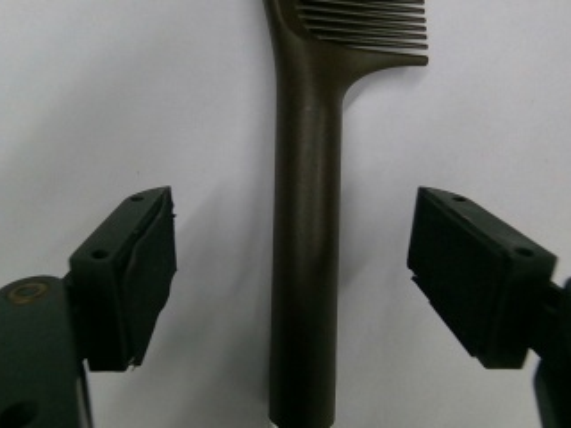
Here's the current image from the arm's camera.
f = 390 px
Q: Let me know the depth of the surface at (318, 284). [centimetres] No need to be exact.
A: 11 cm
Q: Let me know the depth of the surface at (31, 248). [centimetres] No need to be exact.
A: 11 cm
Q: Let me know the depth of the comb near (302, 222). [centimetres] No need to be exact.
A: 11 cm
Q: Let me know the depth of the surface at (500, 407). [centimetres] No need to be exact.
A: 13 cm
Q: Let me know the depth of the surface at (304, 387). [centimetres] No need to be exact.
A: 10 cm
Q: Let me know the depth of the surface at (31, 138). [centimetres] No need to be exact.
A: 11 cm
